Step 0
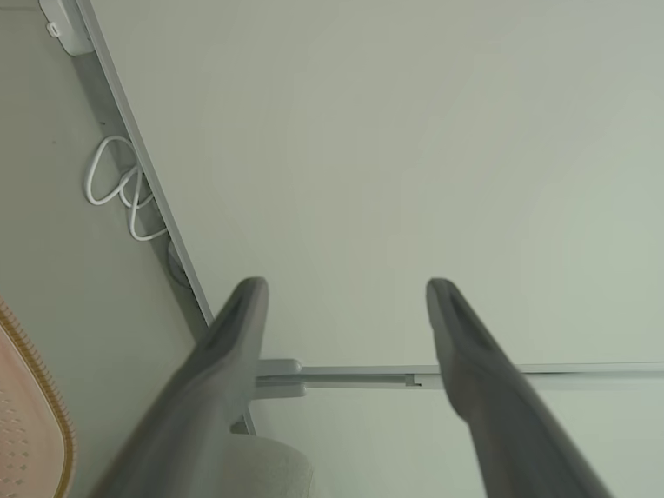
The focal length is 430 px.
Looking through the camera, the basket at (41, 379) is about 41.7 cm away.
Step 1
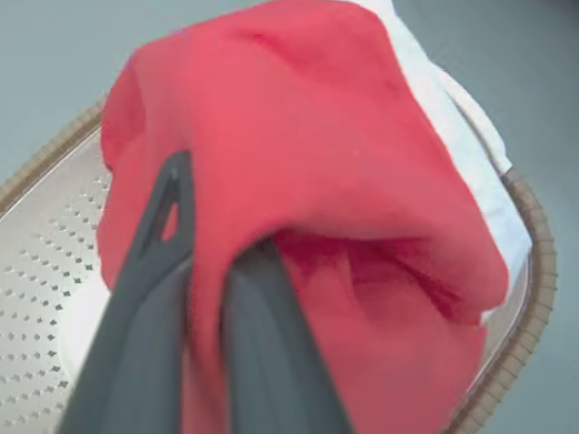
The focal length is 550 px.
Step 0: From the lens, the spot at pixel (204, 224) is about 79.7 cm away.
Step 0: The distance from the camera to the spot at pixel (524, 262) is 73.0 cm.
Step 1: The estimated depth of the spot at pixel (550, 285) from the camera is 26.6 cm.
